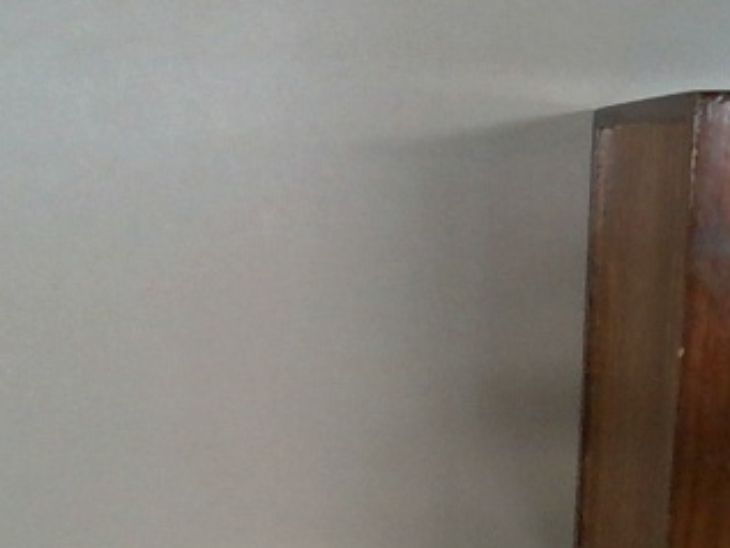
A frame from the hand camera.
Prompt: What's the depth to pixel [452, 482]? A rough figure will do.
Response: The camera depth at pixel [452, 482] is 631 mm.

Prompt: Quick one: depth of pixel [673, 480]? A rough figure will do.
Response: The camera depth at pixel [673, 480] is 407 mm.

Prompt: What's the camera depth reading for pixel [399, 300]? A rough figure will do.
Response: Pixel [399, 300] sits 616 mm from the camera.

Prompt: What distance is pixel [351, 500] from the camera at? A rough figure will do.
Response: From the viewpoint of this photo, pixel [351, 500] is 636 mm away.

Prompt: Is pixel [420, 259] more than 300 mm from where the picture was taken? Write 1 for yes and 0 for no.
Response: 1

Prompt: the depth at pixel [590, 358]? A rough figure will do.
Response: The camera's distance to pixel [590, 358] comes out to 599 mm.

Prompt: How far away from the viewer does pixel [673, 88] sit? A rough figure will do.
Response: Pixel [673, 88] appears at a camera distance of 589 mm.

